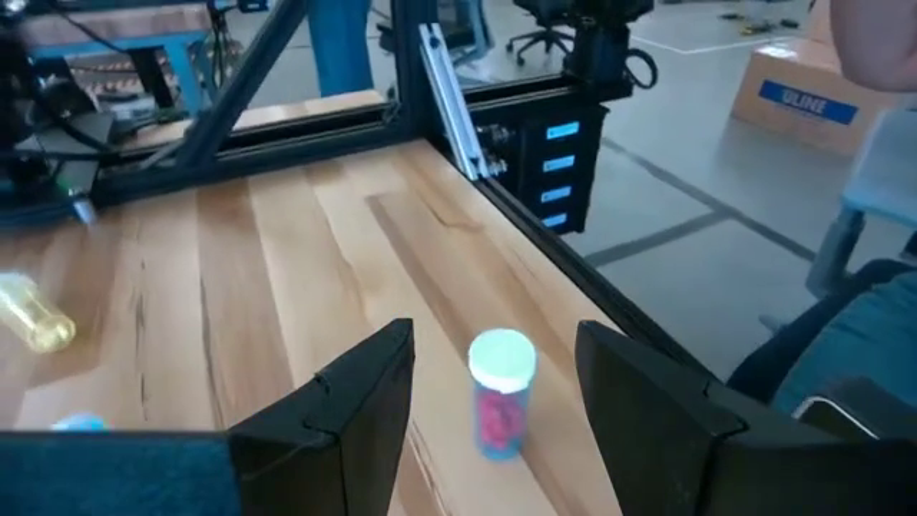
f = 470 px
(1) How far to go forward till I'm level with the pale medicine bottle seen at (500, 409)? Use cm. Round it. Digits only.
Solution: 7
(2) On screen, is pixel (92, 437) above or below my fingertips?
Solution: below
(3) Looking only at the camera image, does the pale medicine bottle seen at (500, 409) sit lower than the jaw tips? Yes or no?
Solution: yes
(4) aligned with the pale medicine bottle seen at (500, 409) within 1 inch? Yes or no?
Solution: no
